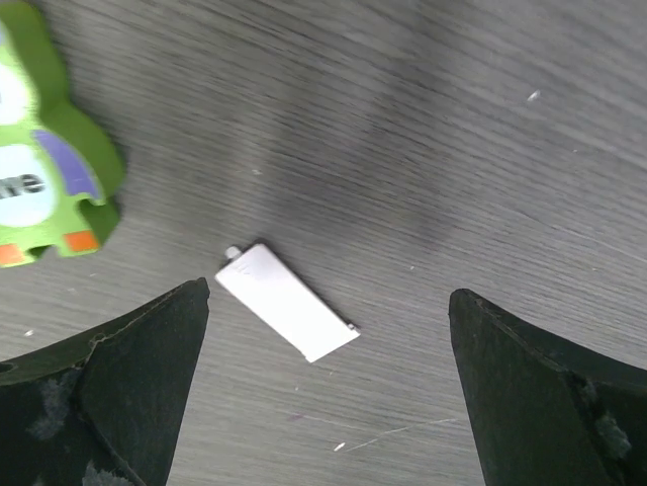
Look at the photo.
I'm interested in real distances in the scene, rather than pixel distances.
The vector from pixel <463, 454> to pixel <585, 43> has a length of 0.214 meters.
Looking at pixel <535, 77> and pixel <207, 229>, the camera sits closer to pixel <535, 77>.
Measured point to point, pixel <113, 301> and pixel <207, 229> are 0.053 meters apart.
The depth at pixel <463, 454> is 0.245 meters.
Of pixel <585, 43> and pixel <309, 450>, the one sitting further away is pixel <309, 450>.
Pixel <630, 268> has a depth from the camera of 0.175 meters.
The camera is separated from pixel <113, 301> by 0.175 meters.
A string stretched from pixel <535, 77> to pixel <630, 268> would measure 0.096 meters.
